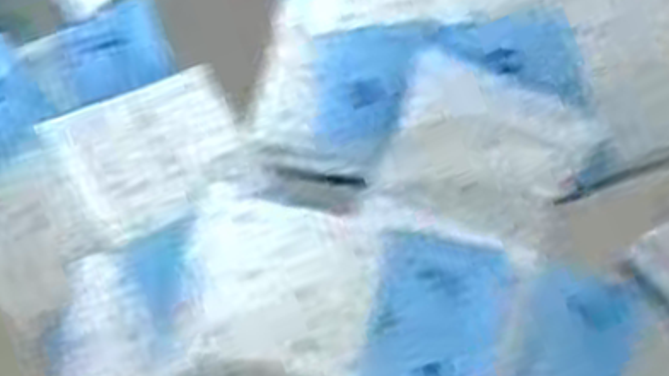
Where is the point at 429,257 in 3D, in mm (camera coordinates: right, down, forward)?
(40, 29, 585)

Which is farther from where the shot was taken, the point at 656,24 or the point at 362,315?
the point at 656,24

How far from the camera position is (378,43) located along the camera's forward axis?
2.049ft

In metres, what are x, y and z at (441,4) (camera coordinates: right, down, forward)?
(0.049, -0.084, 0.624)

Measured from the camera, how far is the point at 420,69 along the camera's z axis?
0.62 meters

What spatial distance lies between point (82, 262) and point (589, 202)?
0.23m

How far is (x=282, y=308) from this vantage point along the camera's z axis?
0.56 m

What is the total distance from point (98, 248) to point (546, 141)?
8.10 inches

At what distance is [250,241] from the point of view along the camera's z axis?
571 millimetres

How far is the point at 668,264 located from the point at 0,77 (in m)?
0.31

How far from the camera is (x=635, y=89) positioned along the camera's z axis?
623mm

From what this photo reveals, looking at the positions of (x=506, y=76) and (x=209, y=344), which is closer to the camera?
(x=209, y=344)

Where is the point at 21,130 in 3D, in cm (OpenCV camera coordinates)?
(-14.2, -2.6, 61.7)

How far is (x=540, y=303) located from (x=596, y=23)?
0.13 metres

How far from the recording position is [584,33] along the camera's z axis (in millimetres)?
616

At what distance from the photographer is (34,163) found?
0.61m

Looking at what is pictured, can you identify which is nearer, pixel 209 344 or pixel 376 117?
pixel 209 344

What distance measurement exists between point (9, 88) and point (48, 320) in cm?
10.9

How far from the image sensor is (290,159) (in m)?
0.62

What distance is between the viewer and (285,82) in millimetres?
624

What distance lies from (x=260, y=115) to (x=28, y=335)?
0.469 ft
